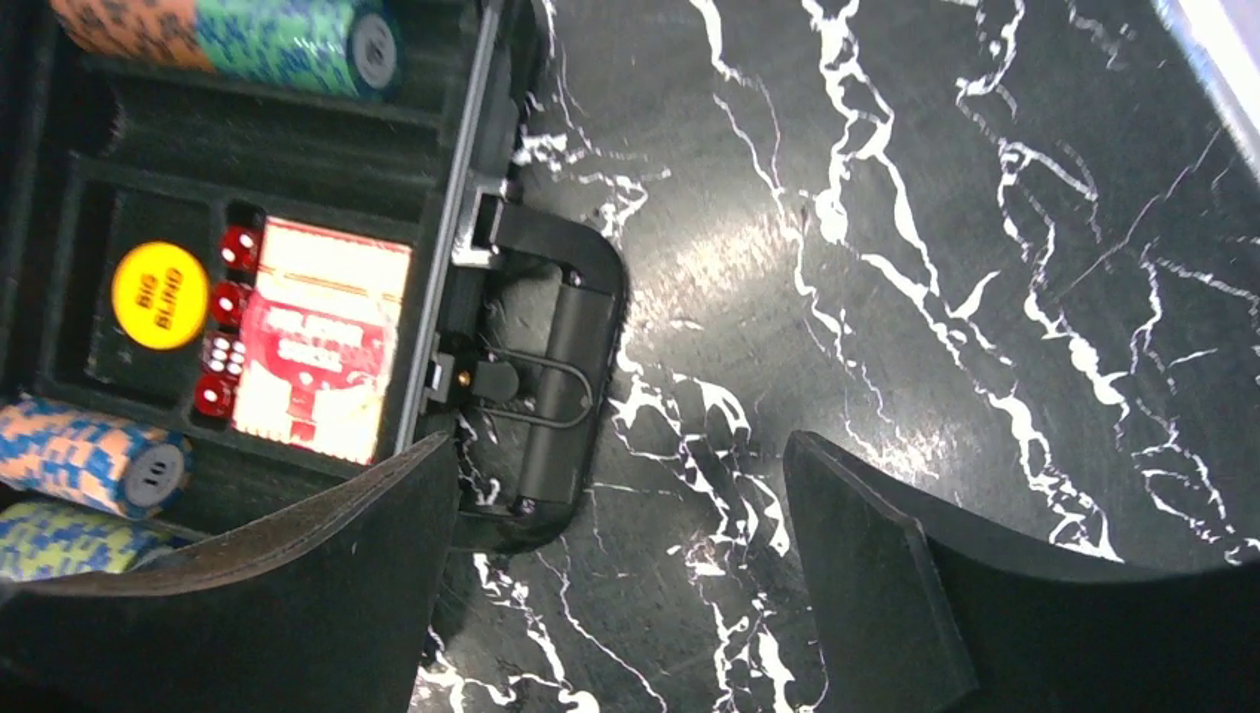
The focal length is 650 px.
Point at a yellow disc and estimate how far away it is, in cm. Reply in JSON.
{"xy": [159, 278], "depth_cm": 27.0}
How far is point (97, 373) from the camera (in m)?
0.288
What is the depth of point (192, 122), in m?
0.274
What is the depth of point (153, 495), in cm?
26.4
